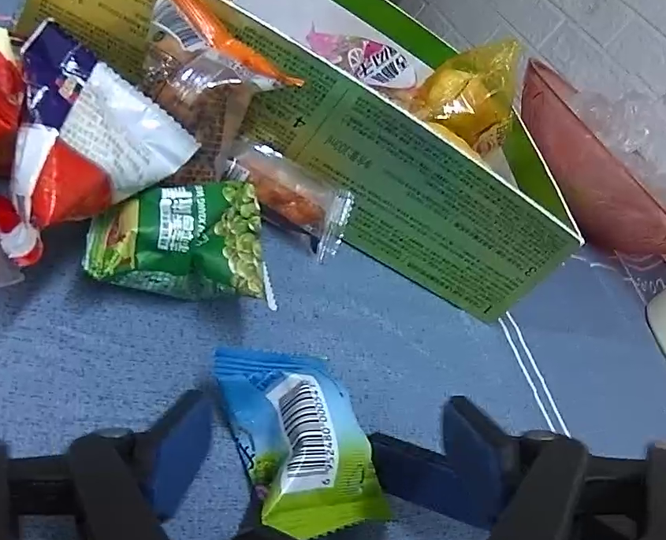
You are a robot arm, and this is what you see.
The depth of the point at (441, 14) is 98.1 centimetres.
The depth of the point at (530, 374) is 29.3 centimetres.
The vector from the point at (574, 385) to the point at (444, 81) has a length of 18.8 centimetres.
